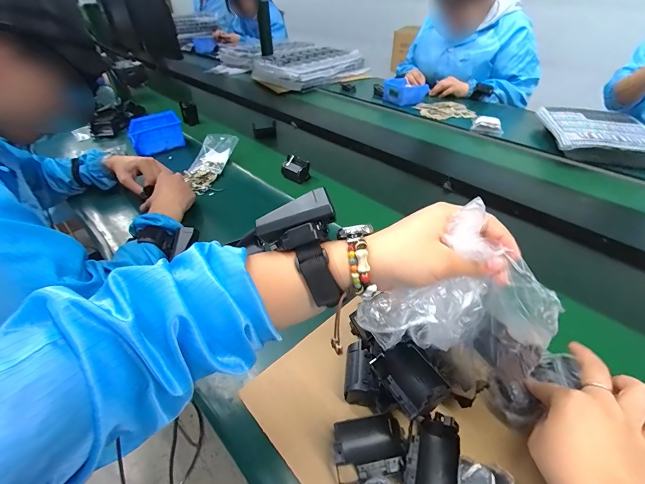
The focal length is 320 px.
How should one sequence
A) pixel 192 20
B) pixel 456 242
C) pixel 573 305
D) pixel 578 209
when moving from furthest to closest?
pixel 192 20
pixel 578 209
pixel 573 305
pixel 456 242

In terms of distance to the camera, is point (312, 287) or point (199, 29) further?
point (199, 29)

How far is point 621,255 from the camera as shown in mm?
601

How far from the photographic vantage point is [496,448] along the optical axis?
34.4 cm

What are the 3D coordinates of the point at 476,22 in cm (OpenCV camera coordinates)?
(63.5, -90.0, 133.1)

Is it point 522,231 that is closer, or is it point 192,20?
point 522,231

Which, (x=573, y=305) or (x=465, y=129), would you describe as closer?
(x=573, y=305)

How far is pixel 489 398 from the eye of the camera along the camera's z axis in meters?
0.370

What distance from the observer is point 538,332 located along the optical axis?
26.8cm

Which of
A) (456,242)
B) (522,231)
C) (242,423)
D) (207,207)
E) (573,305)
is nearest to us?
(456,242)

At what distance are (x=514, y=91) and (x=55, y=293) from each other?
5.102ft

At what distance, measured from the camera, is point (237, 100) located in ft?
3.882

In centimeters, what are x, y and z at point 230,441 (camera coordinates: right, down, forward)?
(-10.7, 23.4, 38.0)

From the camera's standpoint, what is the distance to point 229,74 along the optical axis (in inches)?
65.59

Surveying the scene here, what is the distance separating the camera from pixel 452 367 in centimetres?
33.7

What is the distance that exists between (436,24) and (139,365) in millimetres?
1605

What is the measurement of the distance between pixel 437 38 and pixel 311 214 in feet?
4.868

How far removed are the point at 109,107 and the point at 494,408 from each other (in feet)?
4.224

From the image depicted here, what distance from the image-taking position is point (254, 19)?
1.828 meters

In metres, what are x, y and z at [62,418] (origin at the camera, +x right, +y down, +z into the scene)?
(-0.160, 0.109, 0.199)

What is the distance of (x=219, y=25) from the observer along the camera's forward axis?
2.199 metres

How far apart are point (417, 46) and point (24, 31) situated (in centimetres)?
145.4

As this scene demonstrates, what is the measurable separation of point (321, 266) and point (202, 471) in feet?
3.366
